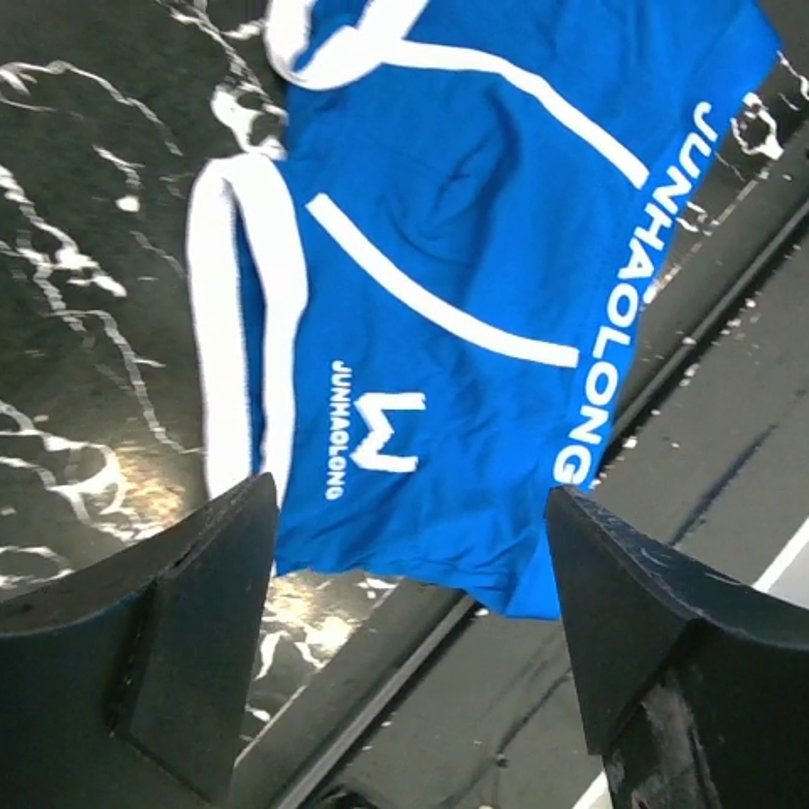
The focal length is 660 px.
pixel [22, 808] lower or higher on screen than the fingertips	Lower.
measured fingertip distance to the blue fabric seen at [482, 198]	18 cm.
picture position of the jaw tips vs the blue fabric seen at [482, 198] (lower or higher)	Lower.
